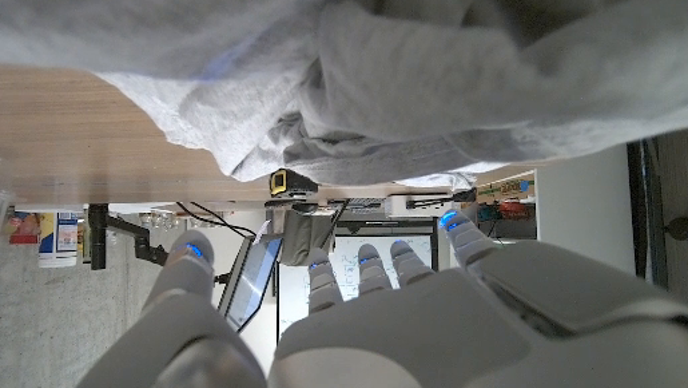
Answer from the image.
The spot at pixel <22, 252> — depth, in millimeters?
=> 1015 mm
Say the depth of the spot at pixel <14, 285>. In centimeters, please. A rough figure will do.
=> 97 cm
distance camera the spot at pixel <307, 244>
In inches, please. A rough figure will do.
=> 71 in
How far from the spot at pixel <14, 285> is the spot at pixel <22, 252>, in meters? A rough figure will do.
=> 0.12 m
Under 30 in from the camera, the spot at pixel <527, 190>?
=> no
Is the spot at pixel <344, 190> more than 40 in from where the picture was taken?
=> no
